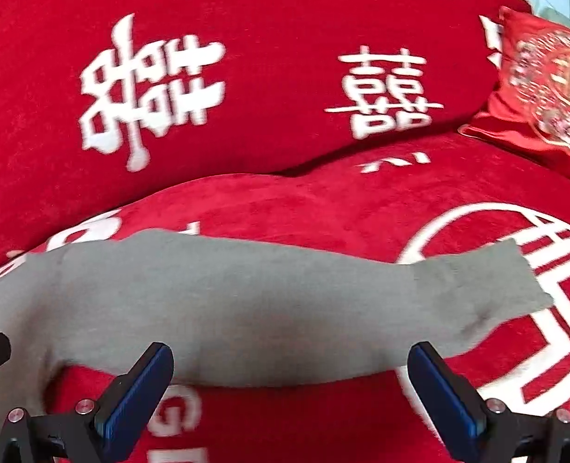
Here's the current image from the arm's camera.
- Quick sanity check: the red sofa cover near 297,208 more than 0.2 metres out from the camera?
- Yep.
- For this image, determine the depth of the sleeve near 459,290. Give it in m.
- 0.166 metres.
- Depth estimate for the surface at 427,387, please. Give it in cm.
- 8.3 centimetres.
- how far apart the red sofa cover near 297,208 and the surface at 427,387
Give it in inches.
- 7.9 inches.
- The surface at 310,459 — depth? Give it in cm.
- 10.4 centimetres.
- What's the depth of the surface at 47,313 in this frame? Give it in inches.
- 6.7 inches.
